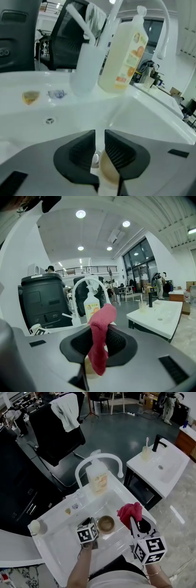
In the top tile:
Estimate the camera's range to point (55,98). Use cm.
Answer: The camera is 13.8 cm from point (55,98).
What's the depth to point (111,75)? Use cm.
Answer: Roughly 21.1 cm.
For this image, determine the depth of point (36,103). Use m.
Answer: 0.113 m, roughly.
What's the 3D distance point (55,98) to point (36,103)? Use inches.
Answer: ~1.5 in
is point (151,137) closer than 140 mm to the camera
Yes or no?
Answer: no
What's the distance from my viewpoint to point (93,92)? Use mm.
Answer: Maybe 207 mm.
